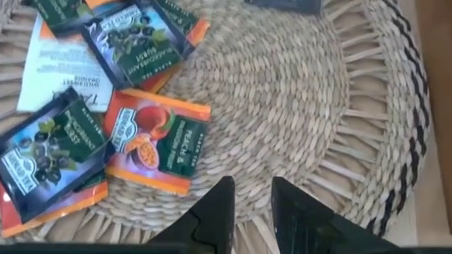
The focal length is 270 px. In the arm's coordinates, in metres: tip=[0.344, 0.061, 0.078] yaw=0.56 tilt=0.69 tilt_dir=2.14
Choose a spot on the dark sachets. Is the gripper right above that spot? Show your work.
Dark sachets: pixel (133, 38)
Going straight down, the gripper lands at: (244, 215)
Offset right in the picture ≈ -0.086 m
Offset up in the picture ≈ 0.132 m
Picture right, in the arm's axes = (cos(yaw), sin(yaw)) = (cos(0.56), sin(0.56)) = (0.847, 0.531)
Picture up, in the arm's axes = (-sin(yaw), cos(yaw)) = (-0.531, 0.847)
Move = offset right × picture right + offset up × picture up = -0.086 × (0.847, 0.531) + 0.132 × (-0.531, 0.847) = (-0.143, 0.066) m
Goal = tip + move = (0.344, 0.061) + (-0.143, 0.066) = (0.201, 0.127) m
Distance to move = √((-0.143)² + 0.066²) = 0.157 m
Lined up (within 0.02 m)? 0.157 ≥ 0.02, so no
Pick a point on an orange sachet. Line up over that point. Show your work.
Orange sachet: pixel (155, 133)
Going straight down, the gripper lands at: (244, 215)
Offset right in the picture ≈ -0.064 m
Offset up in the picture ≈ 0.056 m
Picture right, in the arm's axes = (cos(yaw), sin(yaw)) = (cos(0.56), sin(0.56)) = (0.847, 0.531)
Picture up, in the arm's axes = (-sin(yaw), cos(yaw)) = (-0.531, 0.847)
Move = offset right × picture right + offset up × picture up = -0.064 × (0.847, 0.531) + 0.056 × (-0.531, 0.847) = (-0.084, 0.013) m
Goal = tip + move = (0.344, 0.061) + (-0.084, 0.013) = (0.260, 0.074) m
Distance to move = √((-0.084)² + 0.013²) = 0.085 m
Lined up to begin with (within 0.02 m)? 0.085 ≥ 0.02, so no
